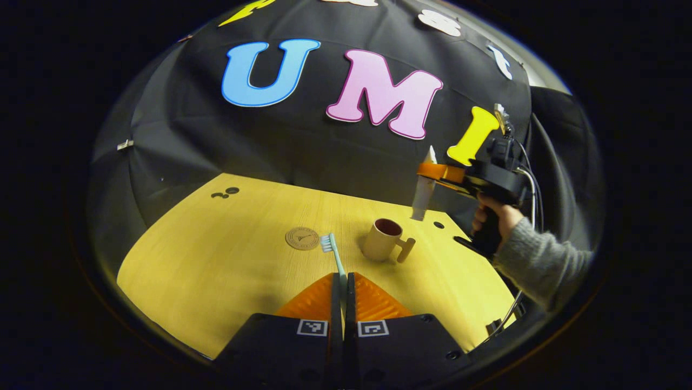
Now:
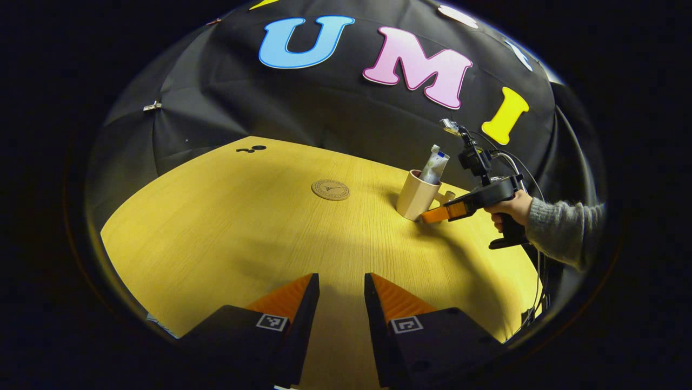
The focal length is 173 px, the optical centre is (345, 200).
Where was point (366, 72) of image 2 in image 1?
[330, 110]
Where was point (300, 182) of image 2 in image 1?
[275, 233]
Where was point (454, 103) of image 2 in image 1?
[419, 133]
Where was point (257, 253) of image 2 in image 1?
[253, 306]
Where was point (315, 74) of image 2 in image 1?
[278, 113]
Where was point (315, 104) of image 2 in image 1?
[281, 144]
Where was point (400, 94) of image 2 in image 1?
[364, 130]
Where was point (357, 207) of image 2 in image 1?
[326, 255]
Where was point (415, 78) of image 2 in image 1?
[379, 111]
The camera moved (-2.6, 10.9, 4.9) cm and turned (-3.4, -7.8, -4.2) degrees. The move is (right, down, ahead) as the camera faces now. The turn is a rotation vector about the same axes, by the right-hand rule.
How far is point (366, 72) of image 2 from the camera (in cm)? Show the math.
In image 1: (330, 110)
Lens distortion: too large to triangulate
Depth ~ 40.3 cm
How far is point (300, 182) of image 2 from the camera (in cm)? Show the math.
In image 1: (275, 233)
Lens distortion: too large to triangulate
Depth ~ 40.6 cm
